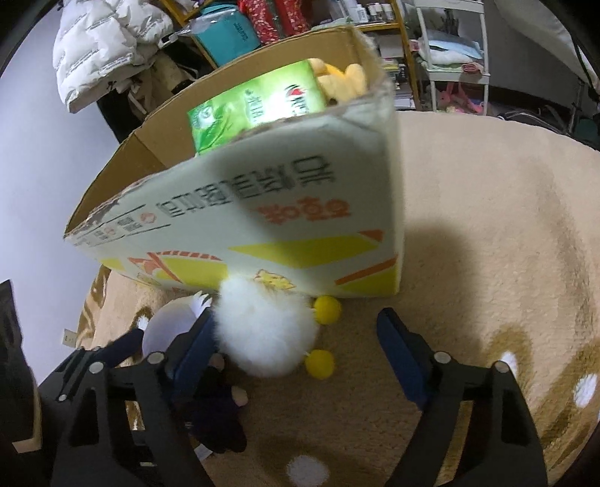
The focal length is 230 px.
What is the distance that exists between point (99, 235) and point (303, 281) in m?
0.117

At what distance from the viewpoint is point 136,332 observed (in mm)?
150

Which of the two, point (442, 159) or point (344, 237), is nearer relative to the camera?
point (344, 237)

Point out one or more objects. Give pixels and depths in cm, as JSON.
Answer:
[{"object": "yellow soft toy", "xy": [341, 81], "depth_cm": 11.5}, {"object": "green pack", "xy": [255, 105], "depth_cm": 9.6}, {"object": "white fluffy toy", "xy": [262, 333], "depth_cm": 10.0}]

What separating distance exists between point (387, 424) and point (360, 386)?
2.9cm

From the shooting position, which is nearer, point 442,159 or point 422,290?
point 422,290

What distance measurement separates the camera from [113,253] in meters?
0.118

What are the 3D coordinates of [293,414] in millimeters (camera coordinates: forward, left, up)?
(111, 3, -98)

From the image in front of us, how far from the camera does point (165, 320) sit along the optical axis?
0.125 meters

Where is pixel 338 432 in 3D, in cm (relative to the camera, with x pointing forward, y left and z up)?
(9.7, -2.2, -10.2)

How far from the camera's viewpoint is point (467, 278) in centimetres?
10.8

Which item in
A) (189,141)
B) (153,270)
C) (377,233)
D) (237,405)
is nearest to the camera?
(377,233)

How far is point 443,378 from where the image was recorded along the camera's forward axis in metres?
0.057

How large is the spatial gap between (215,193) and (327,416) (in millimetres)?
124

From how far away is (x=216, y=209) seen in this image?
0.064 m

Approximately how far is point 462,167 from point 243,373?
220mm

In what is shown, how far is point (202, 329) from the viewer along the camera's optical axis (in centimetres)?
9.2

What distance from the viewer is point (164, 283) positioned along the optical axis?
0.534ft
